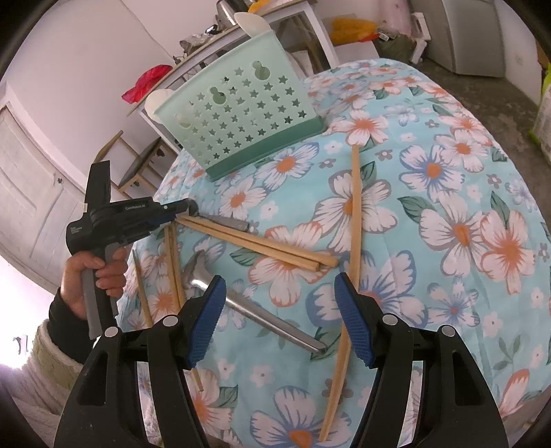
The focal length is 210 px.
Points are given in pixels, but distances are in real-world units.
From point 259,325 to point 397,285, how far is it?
0.098m

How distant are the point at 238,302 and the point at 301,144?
175 mm

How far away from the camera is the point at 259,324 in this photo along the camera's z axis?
141mm

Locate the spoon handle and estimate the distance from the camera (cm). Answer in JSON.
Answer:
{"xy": [227, 222], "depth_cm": 21.7}

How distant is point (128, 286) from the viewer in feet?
0.821

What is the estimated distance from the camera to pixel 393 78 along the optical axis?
25.0cm

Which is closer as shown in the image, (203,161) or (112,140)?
(203,161)

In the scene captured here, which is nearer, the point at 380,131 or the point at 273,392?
the point at 273,392

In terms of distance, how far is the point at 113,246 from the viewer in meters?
0.195

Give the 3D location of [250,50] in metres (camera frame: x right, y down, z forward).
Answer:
(-0.032, -0.182, 0.163)

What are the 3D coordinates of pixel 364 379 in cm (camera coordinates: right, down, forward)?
(4.8, 8.8, 9.1)

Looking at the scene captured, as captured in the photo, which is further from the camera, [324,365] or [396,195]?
[396,195]

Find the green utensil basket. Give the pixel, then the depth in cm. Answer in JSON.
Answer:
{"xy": [241, 114], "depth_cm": 22.4}

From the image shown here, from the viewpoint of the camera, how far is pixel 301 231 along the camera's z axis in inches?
6.63

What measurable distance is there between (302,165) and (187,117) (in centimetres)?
15.9

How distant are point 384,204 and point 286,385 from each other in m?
0.146

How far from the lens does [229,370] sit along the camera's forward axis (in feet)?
0.422

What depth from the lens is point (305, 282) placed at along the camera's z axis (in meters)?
0.145

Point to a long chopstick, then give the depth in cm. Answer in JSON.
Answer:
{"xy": [353, 221], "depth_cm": 14.7}

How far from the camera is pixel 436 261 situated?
0.112 meters
